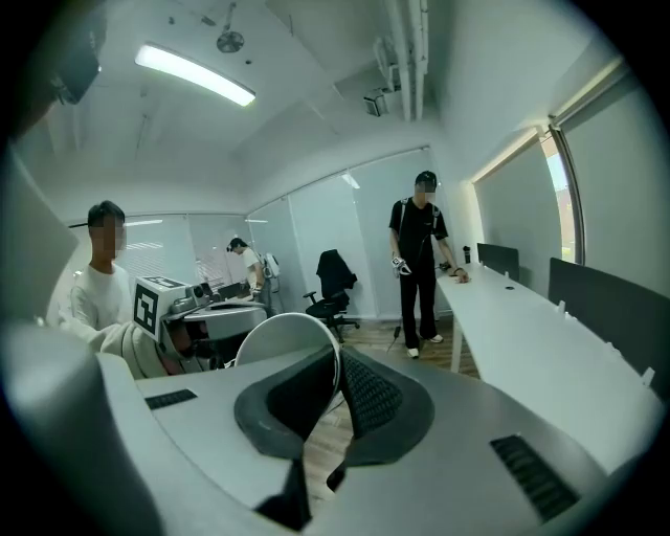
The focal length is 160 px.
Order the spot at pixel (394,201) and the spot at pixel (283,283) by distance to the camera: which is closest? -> The nearer to the camera, of the spot at pixel (394,201) and the spot at pixel (283,283), is the spot at pixel (394,201).
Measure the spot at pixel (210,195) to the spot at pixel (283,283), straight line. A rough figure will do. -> The spot at pixel (283,283) lies at a distance from the spot at pixel (210,195) of about 233 centimetres.
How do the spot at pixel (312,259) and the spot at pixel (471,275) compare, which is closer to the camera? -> Comparing how far the spot at pixel (312,259) and the spot at pixel (471,275) are from the camera, the nearer is the spot at pixel (471,275).
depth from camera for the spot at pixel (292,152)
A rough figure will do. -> The distance between the lens and the spot at pixel (292,152) is 244 centimetres.
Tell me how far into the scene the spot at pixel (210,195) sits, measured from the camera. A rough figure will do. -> As far as I can tell, the spot at pixel (210,195) is 247 centimetres from the camera.
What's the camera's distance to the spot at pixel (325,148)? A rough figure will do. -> Relative to the camera, the spot at pixel (325,148) sits at a depth of 224 centimetres.
